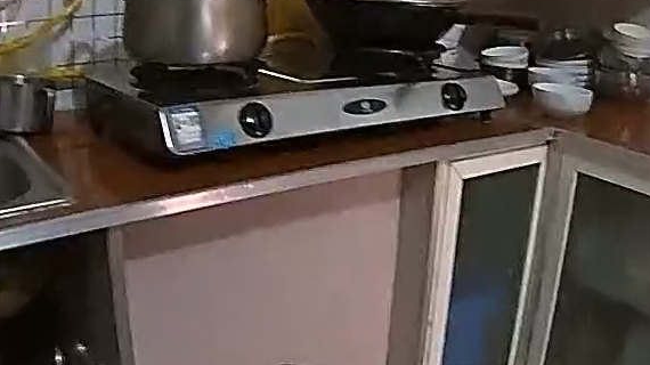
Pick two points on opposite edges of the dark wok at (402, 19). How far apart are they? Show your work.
Physical size ≈ 27.2 cm
Edge pixels: (316, 19), (458, 19)
Apparent size = 458 - 316 = 142 px
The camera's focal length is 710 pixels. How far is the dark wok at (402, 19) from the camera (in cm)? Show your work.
Distance from the camera = focal length · physical size / apparent size = 710 · 27.2 / 142 = 136.0 cm
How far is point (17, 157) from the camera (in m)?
0.98
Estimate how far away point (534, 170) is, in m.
1.41
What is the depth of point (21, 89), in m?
1.10
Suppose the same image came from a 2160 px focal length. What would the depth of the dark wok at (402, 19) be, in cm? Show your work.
Distance from the camera = focal length · physical size / apparent size = 2160 · 27.2 / 142 = 413.7 cm
